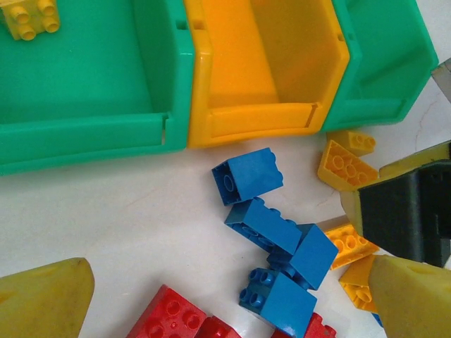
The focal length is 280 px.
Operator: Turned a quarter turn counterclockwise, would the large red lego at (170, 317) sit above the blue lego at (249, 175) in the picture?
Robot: no
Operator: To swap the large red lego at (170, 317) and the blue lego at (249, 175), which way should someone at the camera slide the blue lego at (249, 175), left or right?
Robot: left
